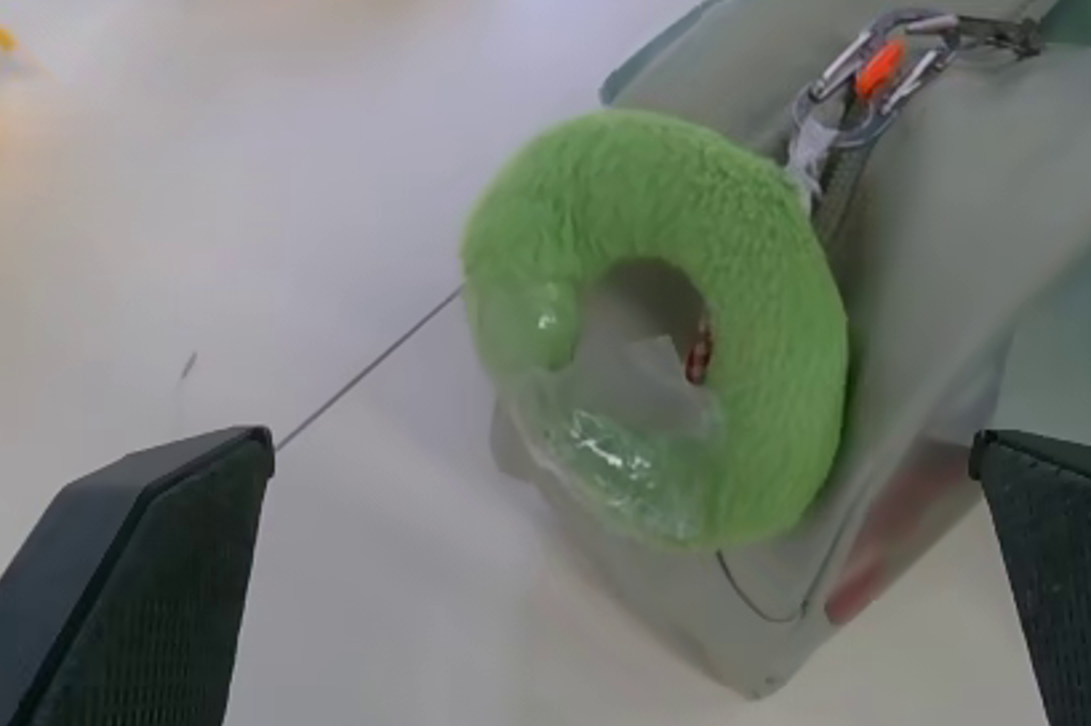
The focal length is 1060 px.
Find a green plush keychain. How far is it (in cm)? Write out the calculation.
Pixel: (617, 188)
Edge pixels: (574, 120), (749, 539)
Size in the image = √((749 − 574)² + (539 − 120)²) = 454 px
Physical size ≈ 7.4 cm
Depth = focal length × physical size ÷ size in the image = 1060 × 7.4 ÷ 454 = 17.3 cm
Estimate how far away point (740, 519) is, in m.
0.172
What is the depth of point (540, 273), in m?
0.170
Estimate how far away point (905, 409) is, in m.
0.167
